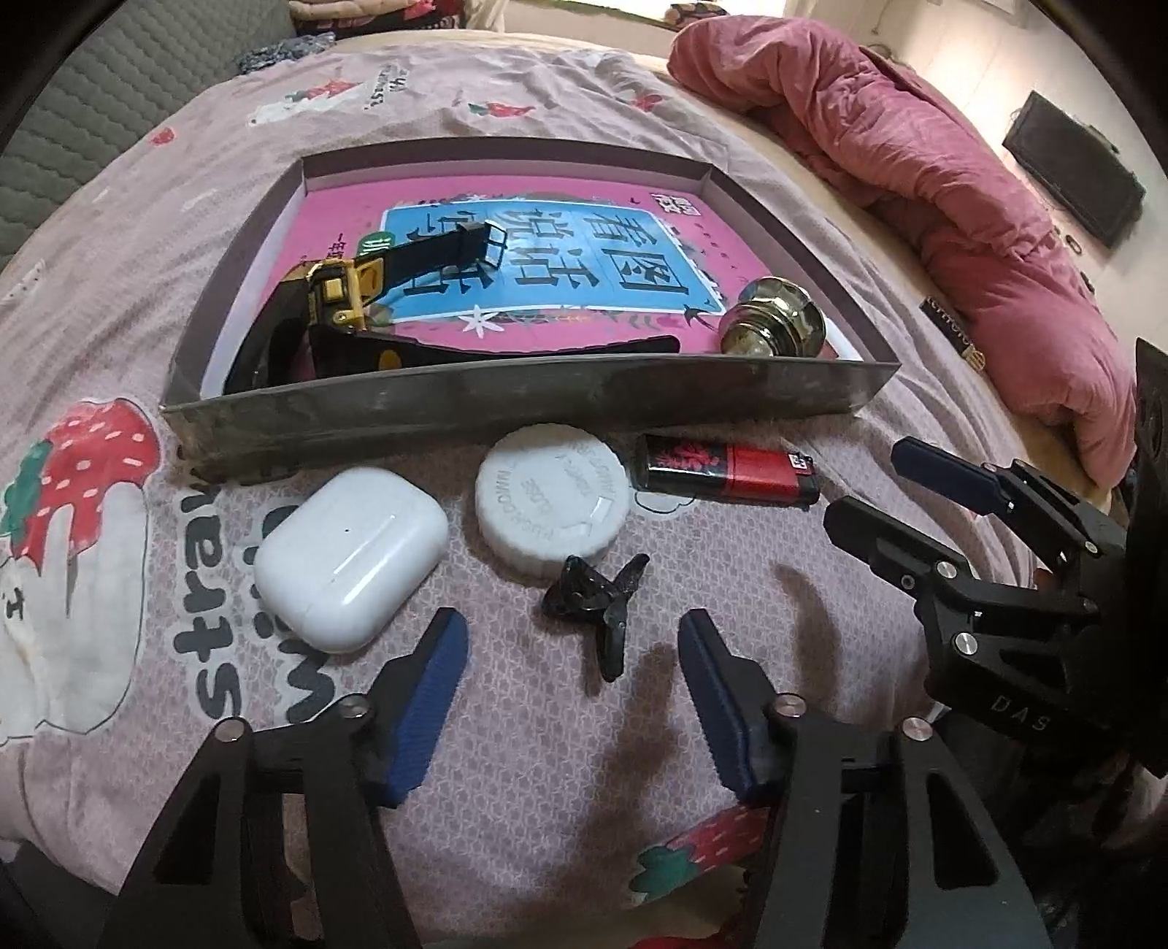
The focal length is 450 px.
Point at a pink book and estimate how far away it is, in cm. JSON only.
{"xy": [585, 240], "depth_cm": 21.5}
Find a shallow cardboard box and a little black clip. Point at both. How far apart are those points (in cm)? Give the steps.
Shallow cardboard box: pixel (510, 412), depth ≈ 14.1 cm
Little black clip: pixel (593, 599), depth ≈ 12.7 cm
Offset in the image plane ≈ 6.2 cm
Depth offset = 14.1 - 12.7 = 1.4 cm
Straight-line distance = √(offset in the image plane² + depth offset²) = √(6.2² + 1.4²) = 6.4 cm
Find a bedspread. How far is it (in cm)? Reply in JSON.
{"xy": [510, 766], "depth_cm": 11.0}
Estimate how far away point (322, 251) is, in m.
0.179
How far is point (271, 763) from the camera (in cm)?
5.8
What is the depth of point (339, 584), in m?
0.106
